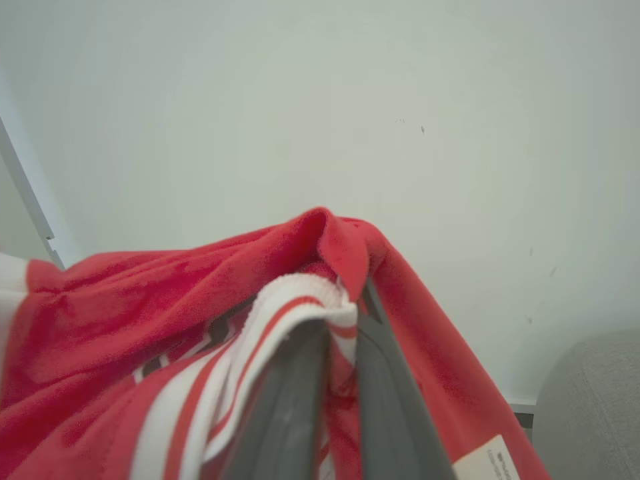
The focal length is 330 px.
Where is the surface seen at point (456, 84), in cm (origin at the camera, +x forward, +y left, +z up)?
(44.0, -18.6, 21.2)

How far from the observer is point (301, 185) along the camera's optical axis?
58.6 centimetres

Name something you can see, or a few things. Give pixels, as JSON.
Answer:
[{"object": "white label", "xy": [483, 459]}]

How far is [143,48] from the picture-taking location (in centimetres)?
60.7

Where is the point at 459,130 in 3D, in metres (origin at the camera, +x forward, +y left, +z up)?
(0.457, -0.199, 0.157)

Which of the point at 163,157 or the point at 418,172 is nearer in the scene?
the point at 418,172

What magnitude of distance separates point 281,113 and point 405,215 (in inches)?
10.28

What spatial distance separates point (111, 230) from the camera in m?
0.82

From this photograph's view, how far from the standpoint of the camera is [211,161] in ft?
2.10

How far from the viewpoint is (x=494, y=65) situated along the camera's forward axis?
1.361ft

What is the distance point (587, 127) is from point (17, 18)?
1.02m

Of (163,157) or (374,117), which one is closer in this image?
(374,117)

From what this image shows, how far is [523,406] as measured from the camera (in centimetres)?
55.0

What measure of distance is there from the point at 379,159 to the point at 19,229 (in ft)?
2.74

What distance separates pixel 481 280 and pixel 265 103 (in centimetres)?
46.1

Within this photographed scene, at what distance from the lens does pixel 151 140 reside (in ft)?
2.21

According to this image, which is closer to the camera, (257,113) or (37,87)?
(257,113)

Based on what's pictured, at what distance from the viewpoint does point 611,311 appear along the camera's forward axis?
1.470 feet
